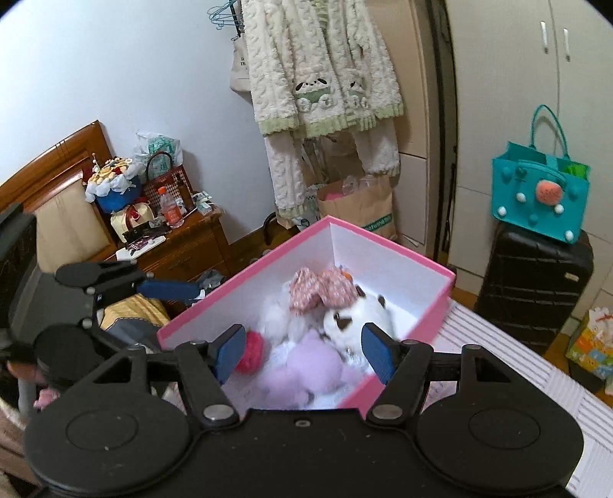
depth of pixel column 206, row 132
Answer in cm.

126.3 cm

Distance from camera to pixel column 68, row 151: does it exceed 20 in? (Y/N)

Y

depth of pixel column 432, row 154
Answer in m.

1.052 m

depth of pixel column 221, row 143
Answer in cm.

133.4 cm

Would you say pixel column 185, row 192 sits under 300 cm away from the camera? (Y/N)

Y

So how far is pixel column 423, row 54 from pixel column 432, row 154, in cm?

43.6 cm

